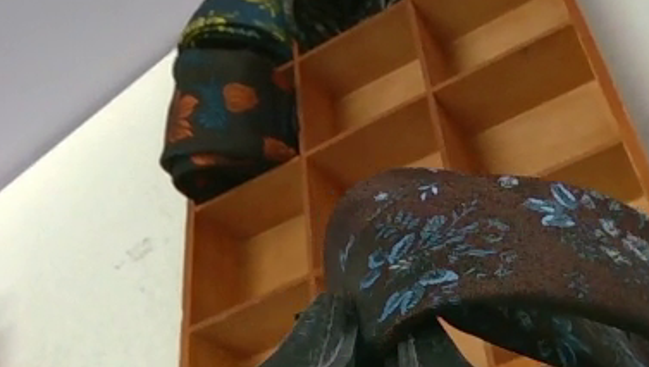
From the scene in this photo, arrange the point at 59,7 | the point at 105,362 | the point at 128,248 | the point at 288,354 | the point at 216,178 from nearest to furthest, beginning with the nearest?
1. the point at 288,354
2. the point at 216,178
3. the point at 105,362
4. the point at 128,248
5. the point at 59,7

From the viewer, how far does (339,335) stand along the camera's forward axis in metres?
0.117

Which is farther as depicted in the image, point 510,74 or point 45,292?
point 45,292

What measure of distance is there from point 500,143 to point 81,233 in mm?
368

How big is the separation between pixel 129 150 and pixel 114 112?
0.221 ft

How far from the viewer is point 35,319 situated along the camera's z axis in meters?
0.597

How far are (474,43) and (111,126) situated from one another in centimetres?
36.4

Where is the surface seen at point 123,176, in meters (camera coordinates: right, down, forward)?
(-0.165, -0.005, 0.636)

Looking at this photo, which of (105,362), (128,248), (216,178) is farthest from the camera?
(128,248)

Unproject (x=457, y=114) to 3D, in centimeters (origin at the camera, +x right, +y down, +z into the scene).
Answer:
(7.4, -3.8, 41.3)

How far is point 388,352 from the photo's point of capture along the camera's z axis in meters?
0.115

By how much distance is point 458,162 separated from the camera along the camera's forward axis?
1.261 ft

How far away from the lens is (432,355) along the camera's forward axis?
105 millimetres

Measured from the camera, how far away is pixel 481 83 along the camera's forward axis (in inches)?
15.71

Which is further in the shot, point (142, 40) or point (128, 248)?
point (142, 40)

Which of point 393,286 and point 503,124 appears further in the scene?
point 503,124

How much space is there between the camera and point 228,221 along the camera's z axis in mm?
477

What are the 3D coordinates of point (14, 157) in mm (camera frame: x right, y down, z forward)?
(-294, -24, 739)

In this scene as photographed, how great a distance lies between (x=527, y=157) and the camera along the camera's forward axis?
0.399 meters

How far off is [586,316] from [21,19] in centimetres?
63.1

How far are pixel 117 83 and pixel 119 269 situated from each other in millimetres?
220

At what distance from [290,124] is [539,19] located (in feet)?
0.535

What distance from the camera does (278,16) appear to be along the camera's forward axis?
1.672ft
